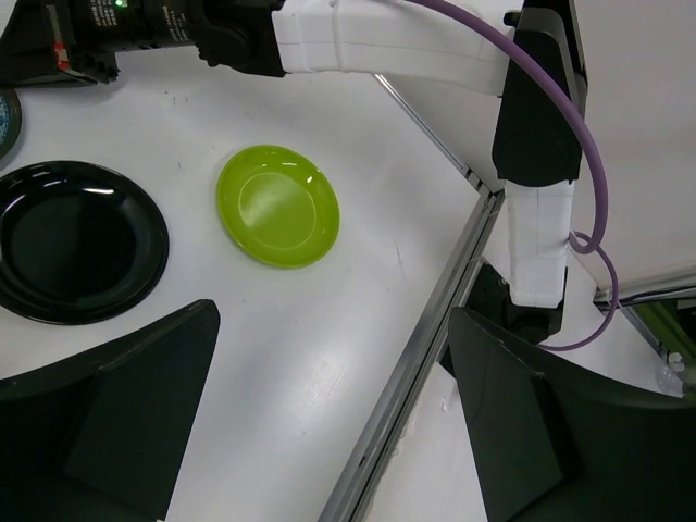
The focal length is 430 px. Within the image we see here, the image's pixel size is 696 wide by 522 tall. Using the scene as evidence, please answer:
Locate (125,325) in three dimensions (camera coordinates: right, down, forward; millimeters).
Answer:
(-201, 55, 383)

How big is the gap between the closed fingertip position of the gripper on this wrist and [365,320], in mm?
380

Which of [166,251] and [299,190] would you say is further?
[299,190]

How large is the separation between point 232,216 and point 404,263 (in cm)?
24.3

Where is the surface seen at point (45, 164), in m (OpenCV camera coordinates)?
(-0.266, -0.088, 0.371)

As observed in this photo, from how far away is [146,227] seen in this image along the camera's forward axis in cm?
40.6

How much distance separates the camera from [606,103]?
1.983ft

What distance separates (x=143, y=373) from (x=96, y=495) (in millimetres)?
26

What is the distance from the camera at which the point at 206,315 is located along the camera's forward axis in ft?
0.47

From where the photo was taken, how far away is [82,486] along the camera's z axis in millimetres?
78

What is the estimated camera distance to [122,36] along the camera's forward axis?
0.36m

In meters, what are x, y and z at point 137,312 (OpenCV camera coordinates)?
(-0.194, 0.044, 0.392)

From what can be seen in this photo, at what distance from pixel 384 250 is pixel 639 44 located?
41.8 cm

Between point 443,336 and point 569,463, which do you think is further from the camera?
point 443,336

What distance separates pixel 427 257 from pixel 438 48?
13.76 inches

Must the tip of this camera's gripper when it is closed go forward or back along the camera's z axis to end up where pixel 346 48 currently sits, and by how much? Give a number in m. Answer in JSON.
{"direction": "forward", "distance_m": 0.178}

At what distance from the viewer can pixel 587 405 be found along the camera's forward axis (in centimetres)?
6.3

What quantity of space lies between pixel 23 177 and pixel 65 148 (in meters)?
0.06

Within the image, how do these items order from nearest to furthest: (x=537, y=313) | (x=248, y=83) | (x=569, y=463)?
(x=569, y=463) < (x=537, y=313) < (x=248, y=83)

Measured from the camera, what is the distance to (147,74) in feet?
1.53

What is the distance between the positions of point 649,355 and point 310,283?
77.6 centimetres

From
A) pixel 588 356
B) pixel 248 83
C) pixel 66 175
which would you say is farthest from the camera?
pixel 588 356

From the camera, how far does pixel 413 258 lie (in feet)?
1.97

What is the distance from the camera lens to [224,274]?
44.7 cm

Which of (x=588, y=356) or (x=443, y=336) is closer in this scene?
(x=443, y=336)

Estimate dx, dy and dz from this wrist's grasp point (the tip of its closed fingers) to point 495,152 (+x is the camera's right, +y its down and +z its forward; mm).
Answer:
(119, -103, 177)

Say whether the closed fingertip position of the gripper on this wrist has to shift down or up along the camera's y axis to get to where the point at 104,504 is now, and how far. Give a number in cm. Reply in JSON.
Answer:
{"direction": "down", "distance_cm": 3.2}
